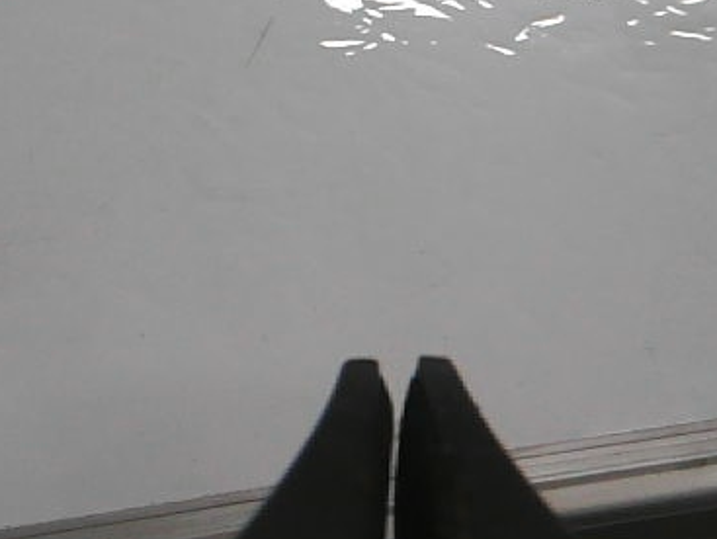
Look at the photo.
At what distance from the camera does the spot at pixel (83, 219) appear (cm)? Around 25.9cm
How far from the spot at pixel (151, 370) is the spot at pixel (313, 301) (cm)? Around 4.4cm
How much is the distance from the spot at pixel (83, 219) to the spot at pixel (256, 272) (cm)? Around 4.8cm
